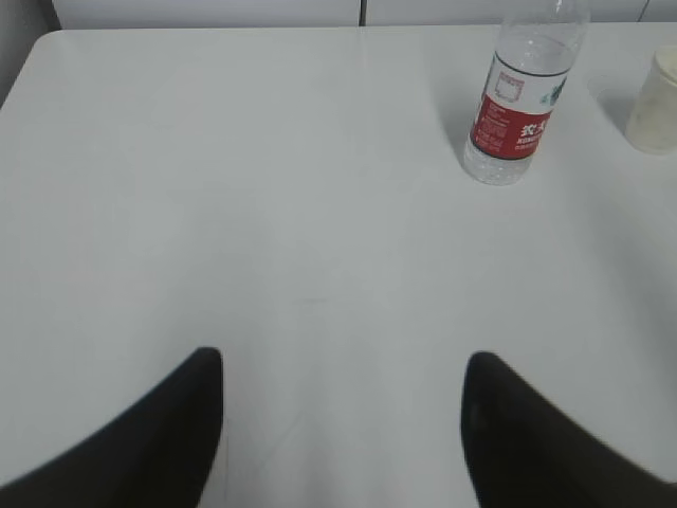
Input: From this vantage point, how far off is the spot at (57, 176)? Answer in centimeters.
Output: 46.6 cm
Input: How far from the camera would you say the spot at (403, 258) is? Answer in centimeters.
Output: 42.0 cm
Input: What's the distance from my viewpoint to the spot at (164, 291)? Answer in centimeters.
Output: 39.1 cm
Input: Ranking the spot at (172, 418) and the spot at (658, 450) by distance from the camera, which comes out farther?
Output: the spot at (658, 450)
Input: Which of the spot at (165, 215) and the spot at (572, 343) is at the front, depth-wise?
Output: the spot at (572, 343)
